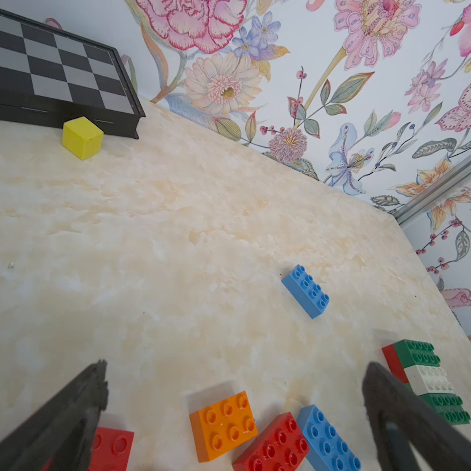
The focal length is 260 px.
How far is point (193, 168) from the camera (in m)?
0.416
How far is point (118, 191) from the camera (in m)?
0.315
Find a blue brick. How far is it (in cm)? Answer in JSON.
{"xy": [298, 282], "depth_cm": 35.5}
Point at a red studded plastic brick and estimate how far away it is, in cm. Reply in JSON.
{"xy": [277, 452], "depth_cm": 21.9}
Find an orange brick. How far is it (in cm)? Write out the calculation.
Position in the image: (225, 427)
Edge pixels: (194, 439), (252, 415)
Size in the image = sqrt((252 - 194)**2 + (439 - 415)**2) = 63 px
Actual size ~ 5.0 cm
Distance = focal length * actual size / size in the image = 260 * 5.0 / 63 = 20.6 cm
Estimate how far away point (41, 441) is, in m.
0.065
